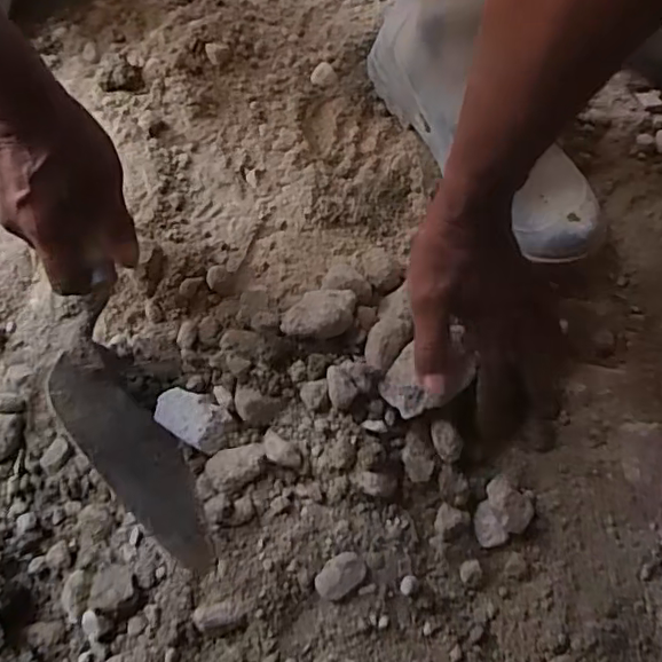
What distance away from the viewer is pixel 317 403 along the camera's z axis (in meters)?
0.432

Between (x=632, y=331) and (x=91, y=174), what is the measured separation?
0.398m

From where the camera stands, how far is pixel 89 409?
0.404 m

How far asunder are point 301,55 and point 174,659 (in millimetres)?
475

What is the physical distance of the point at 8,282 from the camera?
48.9cm

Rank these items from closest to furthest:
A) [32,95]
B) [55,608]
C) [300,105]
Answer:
[32,95]
[55,608]
[300,105]

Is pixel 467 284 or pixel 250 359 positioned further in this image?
pixel 250 359

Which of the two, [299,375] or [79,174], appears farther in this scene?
[299,375]

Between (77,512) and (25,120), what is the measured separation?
251mm

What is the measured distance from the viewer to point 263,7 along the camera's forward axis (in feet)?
1.887

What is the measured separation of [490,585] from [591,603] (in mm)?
64

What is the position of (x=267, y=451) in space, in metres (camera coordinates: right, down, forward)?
(-0.043, 0.081, 0.430)

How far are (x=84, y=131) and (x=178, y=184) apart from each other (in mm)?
133

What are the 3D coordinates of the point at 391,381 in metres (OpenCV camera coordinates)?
(0.039, 0.033, 0.419)

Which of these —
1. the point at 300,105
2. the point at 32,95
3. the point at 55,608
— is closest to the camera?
the point at 32,95

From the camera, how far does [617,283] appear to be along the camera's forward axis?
506 mm

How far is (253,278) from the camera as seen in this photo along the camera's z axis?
0.487 m

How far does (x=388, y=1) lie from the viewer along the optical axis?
579 mm

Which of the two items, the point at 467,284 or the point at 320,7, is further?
the point at 320,7

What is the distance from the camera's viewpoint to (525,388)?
43.9cm

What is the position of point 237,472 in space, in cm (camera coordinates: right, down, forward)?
(-6.2, 9.4, 42.7)

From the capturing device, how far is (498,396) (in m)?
0.431

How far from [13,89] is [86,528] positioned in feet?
0.895
